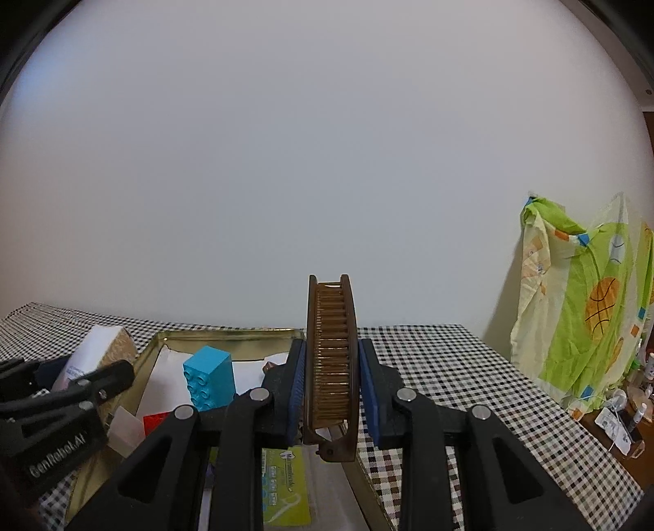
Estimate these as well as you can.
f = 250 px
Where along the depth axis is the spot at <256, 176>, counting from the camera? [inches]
Approx. 17.8 inches
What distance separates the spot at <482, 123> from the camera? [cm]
Approx. 41.0 centimetres
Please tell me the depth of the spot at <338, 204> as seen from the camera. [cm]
Approx. 47.8 centimetres
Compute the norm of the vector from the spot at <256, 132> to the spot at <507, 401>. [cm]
Approx. 69.3 centimetres
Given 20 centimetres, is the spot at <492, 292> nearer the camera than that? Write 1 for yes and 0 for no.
0
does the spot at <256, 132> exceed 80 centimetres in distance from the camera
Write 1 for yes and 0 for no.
0
